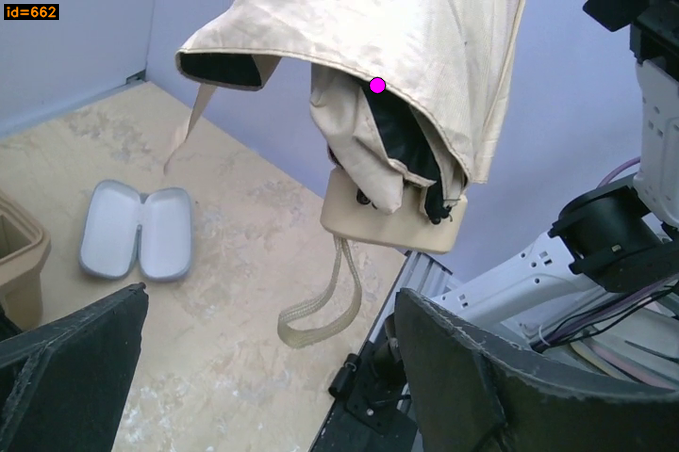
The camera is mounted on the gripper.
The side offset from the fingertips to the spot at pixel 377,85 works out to 3 cm to the right.
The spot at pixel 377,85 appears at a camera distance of 10 cm.
